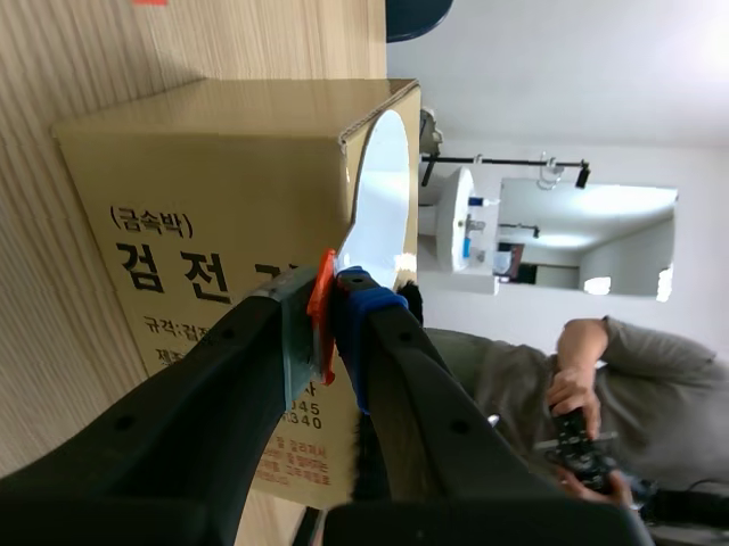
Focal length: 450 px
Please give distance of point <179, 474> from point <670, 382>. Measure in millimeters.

1055 mm

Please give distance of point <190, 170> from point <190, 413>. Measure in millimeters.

87 mm

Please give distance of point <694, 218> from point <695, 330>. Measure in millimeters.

568 mm

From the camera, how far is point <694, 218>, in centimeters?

224.6 cm

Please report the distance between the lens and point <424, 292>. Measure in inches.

101.8 in

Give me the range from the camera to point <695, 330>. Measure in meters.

2.218 m

